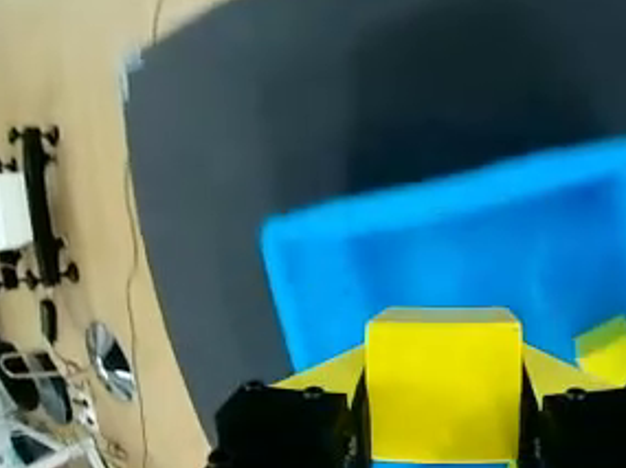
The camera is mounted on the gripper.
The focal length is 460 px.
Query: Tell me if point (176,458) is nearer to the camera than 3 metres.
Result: yes
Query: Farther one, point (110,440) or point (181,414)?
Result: Between point (110,440) and point (181,414), the object deeper in the scene is point (110,440).
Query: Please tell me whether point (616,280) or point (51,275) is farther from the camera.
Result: Of point (616,280) and point (51,275), the one farther from the camera is point (51,275).
